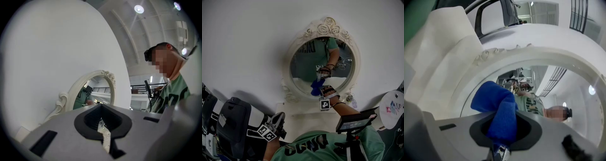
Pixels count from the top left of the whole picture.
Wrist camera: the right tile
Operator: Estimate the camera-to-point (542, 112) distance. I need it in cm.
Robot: 46.0
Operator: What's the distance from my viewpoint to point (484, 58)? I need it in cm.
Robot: 25.6
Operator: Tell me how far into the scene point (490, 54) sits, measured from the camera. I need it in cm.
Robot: 26.4
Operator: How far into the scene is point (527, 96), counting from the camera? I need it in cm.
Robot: 59.4
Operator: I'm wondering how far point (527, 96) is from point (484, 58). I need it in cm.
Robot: 57.5
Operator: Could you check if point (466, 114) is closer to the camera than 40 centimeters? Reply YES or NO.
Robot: YES.
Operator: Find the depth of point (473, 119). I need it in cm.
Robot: 6.0
